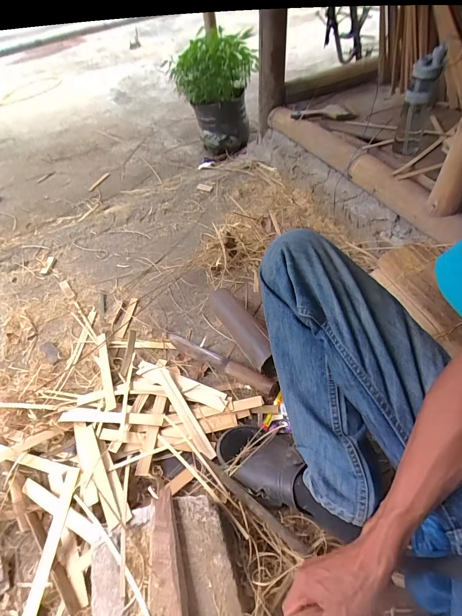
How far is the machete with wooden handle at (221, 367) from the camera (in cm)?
76.5
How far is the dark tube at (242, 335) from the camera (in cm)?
79.7
